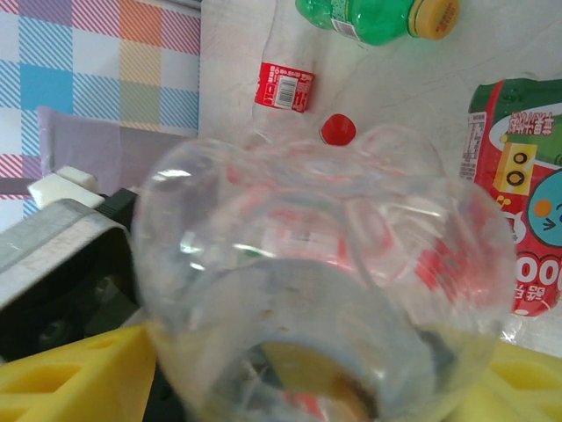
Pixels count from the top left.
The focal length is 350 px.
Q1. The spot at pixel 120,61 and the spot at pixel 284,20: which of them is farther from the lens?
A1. the spot at pixel 120,61

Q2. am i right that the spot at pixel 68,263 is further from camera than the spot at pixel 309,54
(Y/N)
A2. N

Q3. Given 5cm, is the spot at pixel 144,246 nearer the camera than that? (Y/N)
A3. N

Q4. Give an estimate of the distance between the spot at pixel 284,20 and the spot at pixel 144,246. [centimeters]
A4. 44.6cm

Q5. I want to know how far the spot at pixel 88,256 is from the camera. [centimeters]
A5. 9.7cm

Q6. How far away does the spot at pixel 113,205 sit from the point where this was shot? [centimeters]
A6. 10.6cm

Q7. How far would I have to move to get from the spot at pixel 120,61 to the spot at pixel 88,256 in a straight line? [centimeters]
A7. 77.9cm

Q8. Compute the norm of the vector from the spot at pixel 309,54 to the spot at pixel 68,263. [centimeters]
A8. 39.7cm

